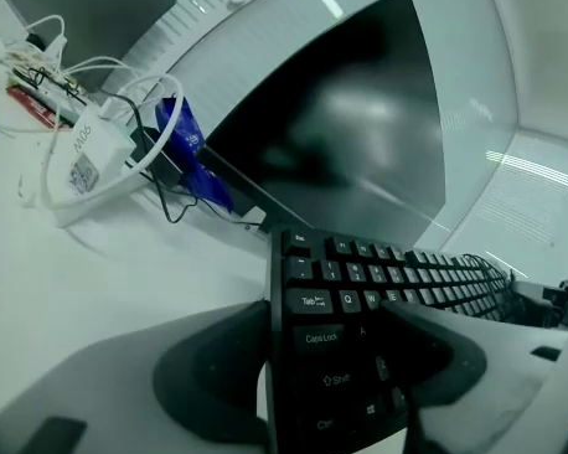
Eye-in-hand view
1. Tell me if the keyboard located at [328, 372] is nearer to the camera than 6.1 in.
yes
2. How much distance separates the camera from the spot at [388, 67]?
roughly 6.9 in
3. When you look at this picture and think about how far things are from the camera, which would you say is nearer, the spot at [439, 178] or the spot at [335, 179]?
the spot at [335, 179]
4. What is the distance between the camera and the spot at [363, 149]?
roughly 9.4 in
